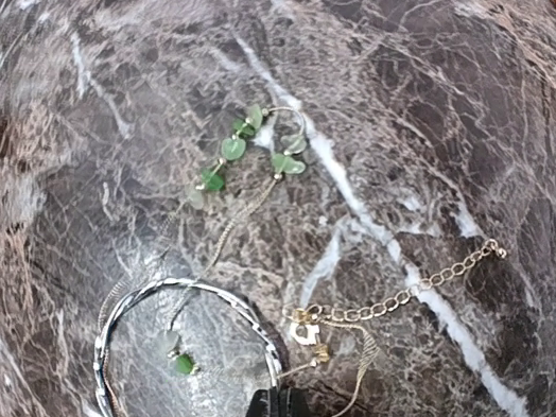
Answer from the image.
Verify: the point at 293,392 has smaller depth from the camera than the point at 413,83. yes
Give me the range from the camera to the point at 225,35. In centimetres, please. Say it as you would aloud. thirteen centimetres
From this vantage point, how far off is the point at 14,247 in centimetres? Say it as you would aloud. twelve centimetres
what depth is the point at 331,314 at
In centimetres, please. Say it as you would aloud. ten centimetres
